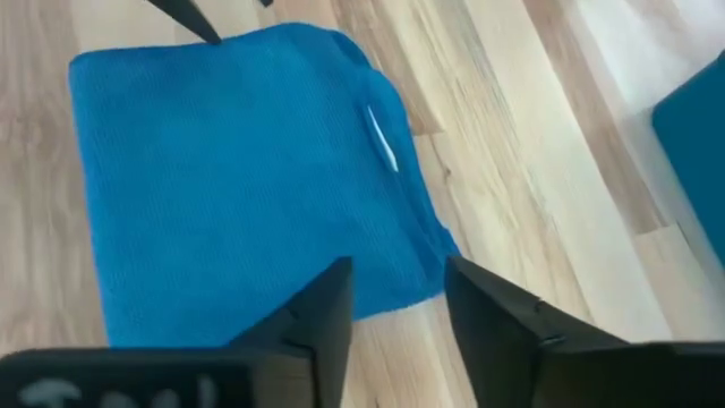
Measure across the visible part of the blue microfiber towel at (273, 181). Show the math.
True size ~ 14.5 cm
Edge pixels: (88, 208), (416, 161)
Size in pixels = sqrt((416 - 88)**2 + (208 - 161)**2) = 331 px
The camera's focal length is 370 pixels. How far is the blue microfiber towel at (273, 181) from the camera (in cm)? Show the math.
Distance from the camera = focal length * true size / size in pixels = 370 * 14.5 / 331 = 16.2 cm
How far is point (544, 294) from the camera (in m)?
0.191
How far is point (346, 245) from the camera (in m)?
0.162
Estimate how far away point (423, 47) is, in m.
0.221
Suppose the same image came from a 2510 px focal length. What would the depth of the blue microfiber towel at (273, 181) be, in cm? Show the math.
Distance from the camera = focal length * true size / size in pixels = 2510 * 14.5 / 331 = 110.0 cm
